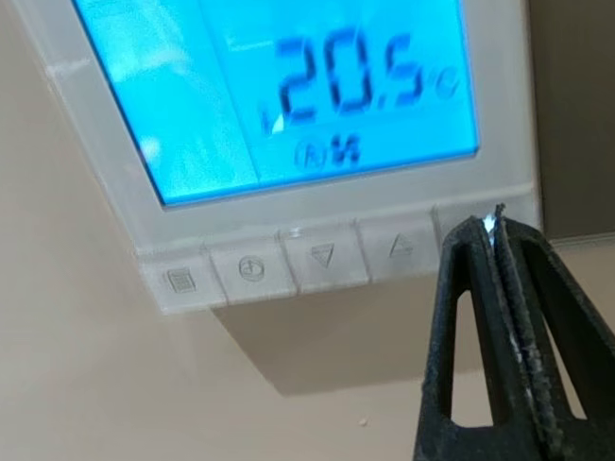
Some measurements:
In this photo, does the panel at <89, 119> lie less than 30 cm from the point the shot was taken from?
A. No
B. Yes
B.
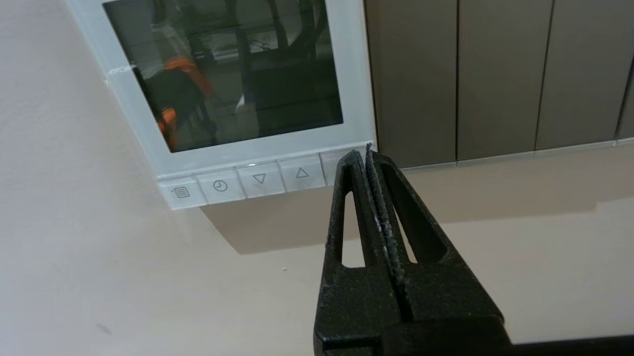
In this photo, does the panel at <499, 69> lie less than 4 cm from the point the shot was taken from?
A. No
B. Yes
A.
